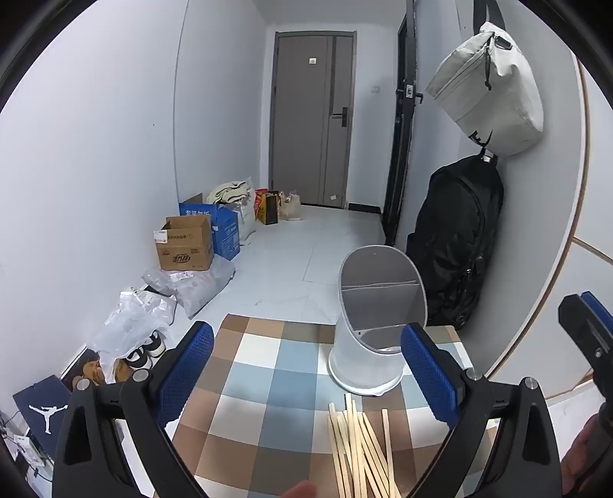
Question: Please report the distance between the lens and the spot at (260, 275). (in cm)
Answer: 130.6 centimeters

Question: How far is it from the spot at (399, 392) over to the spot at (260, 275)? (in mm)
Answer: 1092 millimeters

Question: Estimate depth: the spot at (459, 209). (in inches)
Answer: 14.2 inches

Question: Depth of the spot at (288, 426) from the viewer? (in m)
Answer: 0.253 meters

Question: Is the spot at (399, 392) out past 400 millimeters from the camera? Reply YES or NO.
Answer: NO

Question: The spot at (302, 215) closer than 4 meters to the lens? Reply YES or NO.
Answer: YES

